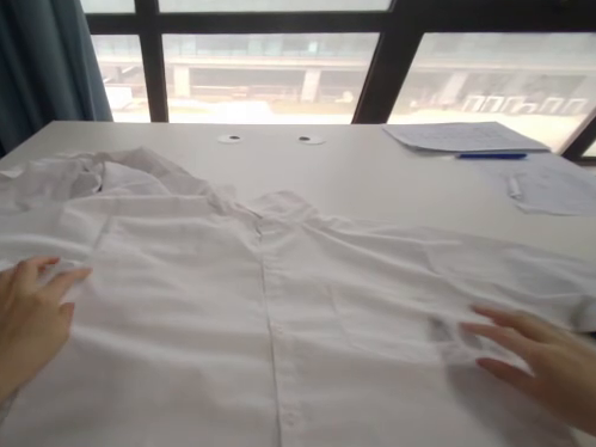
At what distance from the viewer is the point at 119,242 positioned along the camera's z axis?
1.387 ft

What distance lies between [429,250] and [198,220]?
0.322 m

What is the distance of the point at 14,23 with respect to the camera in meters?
0.929

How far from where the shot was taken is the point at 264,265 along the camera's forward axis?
19.18 inches

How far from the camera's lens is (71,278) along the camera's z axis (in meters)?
0.299

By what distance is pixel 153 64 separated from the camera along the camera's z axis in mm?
1218

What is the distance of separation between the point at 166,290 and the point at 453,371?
301 mm

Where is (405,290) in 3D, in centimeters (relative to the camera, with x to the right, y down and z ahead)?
(12.2, 11.0, 50.1)

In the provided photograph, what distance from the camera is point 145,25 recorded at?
1133mm

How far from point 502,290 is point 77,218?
0.542 m

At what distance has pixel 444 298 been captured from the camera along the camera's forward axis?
0.501 m

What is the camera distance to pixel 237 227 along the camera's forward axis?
1.730ft

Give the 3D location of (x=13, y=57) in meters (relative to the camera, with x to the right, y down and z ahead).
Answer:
(-0.858, -0.679, 0.984)

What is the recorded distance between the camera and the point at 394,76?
4.619ft

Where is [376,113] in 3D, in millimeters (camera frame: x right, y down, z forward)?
(259, -529, 1499)
